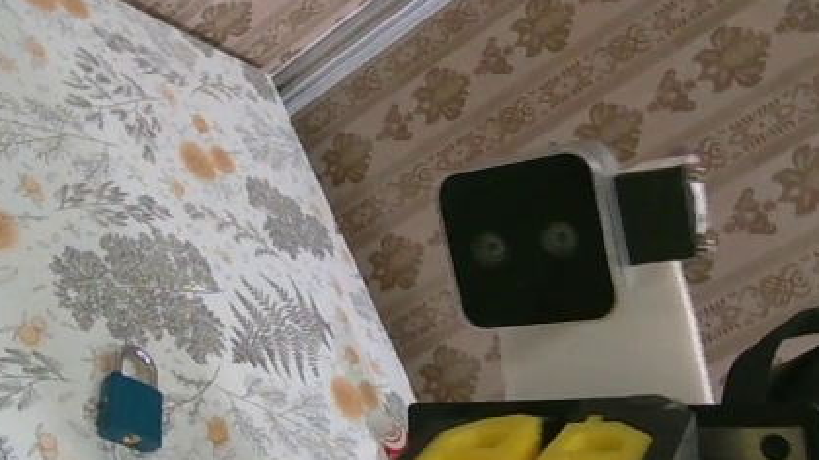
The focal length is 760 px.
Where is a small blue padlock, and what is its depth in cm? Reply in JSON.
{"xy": [129, 406], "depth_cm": 42.2}
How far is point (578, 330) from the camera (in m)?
0.188
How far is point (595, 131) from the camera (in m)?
0.782
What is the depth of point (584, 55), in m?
0.797
